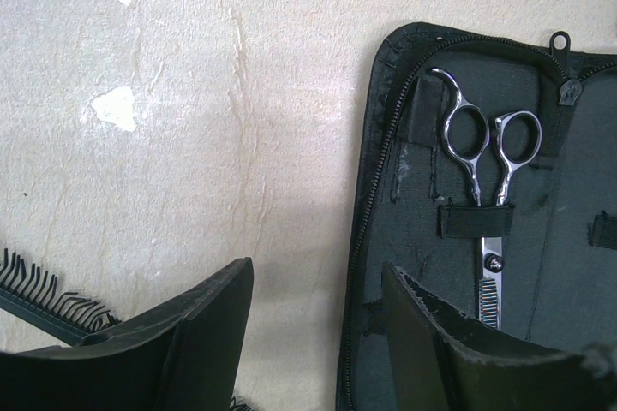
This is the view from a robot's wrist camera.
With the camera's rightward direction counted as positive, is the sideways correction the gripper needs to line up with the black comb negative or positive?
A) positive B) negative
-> B
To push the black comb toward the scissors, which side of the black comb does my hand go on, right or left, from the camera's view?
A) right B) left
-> B
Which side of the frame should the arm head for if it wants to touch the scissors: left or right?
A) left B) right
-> B
